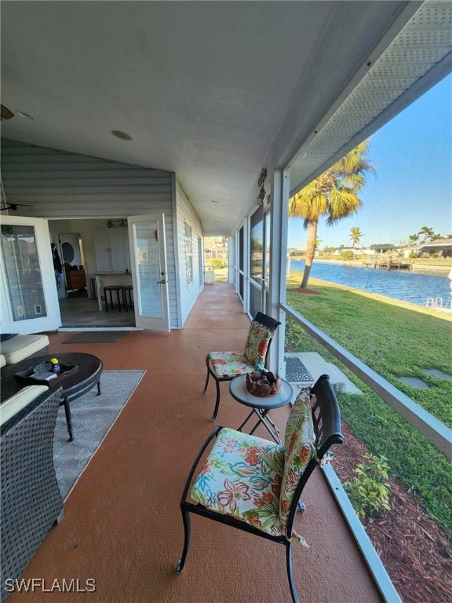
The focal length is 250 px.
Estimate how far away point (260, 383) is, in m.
1.710
